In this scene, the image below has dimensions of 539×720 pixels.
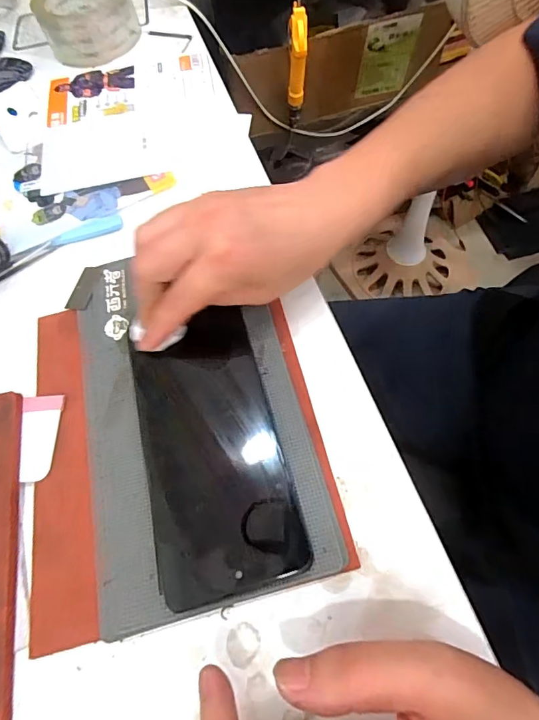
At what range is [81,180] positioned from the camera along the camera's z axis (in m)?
0.36

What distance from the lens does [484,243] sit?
3.763 ft

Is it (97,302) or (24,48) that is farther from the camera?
(24,48)

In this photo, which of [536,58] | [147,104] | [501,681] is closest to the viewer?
[501,681]

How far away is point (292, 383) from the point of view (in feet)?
0.94

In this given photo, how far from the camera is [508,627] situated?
465 millimetres

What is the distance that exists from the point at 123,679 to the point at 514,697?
173mm

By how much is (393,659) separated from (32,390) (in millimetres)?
243

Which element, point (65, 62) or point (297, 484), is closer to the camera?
point (297, 484)

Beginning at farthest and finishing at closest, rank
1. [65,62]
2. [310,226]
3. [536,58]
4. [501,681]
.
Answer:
[65,62], [536,58], [310,226], [501,681]

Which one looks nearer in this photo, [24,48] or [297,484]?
[297,484]

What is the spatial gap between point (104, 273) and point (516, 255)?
3.750 feet

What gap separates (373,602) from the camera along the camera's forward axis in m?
0.25

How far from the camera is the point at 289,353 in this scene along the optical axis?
0.964 feet

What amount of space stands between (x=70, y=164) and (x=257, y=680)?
38.5 centimetres

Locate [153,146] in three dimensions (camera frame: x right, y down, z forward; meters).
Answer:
(-0.102, -0.189, 0.361)

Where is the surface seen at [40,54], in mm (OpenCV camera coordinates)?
(-253, -338, 433)

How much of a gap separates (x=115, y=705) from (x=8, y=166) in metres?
0.40

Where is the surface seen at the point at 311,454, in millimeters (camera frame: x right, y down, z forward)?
(23, 49, 265)

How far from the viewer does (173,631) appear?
0.25 meters

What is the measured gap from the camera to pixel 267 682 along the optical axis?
24.1 cm

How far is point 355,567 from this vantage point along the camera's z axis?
0.25 m

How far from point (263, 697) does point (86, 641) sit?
0.09 m
